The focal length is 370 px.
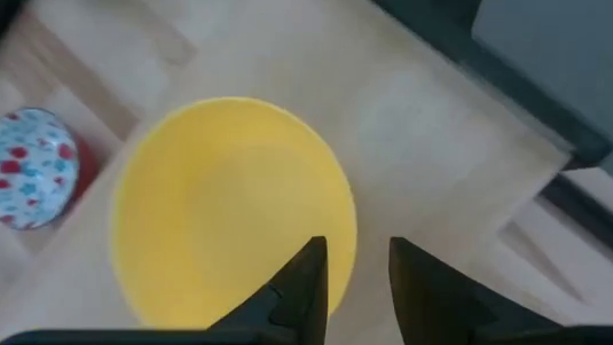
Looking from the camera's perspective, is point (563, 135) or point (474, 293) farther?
point (563, 135)

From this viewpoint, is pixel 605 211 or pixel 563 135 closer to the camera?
pixel 563 135

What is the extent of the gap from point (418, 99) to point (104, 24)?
0.386m

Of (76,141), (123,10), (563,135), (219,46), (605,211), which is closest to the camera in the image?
(563,135)

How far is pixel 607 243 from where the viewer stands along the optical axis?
0.286 m

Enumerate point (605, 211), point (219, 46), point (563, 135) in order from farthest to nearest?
point (605, 211) > point (219, 46) > point (563, 135)

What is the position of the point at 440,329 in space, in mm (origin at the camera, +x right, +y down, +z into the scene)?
(25, 29, 67)

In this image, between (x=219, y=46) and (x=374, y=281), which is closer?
(x=374, y=281)

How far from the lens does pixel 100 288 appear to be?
238mm

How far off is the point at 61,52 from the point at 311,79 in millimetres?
371

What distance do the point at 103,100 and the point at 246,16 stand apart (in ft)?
0.892

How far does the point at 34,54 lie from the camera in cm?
44.6

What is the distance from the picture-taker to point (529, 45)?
12.21 inches

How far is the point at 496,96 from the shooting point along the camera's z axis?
18.5cm

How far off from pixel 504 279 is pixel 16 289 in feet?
1.213

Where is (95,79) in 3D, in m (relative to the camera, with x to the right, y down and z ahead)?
(-0.233, -0.102, 0.423)

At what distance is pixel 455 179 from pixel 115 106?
0.373 metres

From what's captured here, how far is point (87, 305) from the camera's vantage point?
239 millimetres

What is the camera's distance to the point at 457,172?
0.188 m

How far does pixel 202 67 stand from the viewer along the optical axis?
0.228 m

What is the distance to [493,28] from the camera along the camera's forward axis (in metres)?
0.316

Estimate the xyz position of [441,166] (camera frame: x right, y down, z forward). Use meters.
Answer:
(0.070, -0.003, 0.190)

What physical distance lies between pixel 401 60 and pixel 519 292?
0.233 metres
